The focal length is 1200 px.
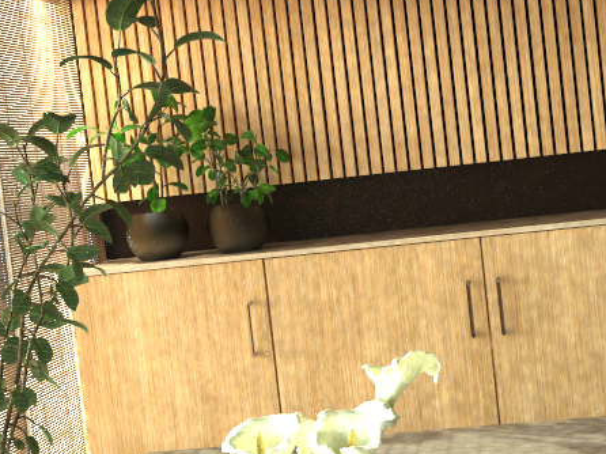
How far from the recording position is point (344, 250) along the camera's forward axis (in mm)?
6800

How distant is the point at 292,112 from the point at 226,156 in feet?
1.67

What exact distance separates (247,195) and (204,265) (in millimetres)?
891

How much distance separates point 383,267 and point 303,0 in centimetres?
177

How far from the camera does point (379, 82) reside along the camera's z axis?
7291 millimetres

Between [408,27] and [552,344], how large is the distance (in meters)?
2.18

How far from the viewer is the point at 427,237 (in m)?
6.69

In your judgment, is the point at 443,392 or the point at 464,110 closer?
the point at 443,392

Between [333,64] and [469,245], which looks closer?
[469,245]

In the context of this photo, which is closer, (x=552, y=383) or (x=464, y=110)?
(x=552, y=383)

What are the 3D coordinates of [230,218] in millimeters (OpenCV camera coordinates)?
(-419, -52, 7030)

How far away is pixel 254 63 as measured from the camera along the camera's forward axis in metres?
7.63

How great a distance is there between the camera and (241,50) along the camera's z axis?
7640mm

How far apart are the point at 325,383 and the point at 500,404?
3.27ft

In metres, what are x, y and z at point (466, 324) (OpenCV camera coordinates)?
(0.92, 0.54, 6.69)

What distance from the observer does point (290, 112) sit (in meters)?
7.40

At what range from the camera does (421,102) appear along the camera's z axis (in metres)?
7.25

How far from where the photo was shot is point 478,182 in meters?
7.43

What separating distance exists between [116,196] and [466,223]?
7.22ft

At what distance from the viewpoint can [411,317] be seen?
22.1 feet

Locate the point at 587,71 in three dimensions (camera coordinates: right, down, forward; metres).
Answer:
(1.74, -0.95, 7.26)
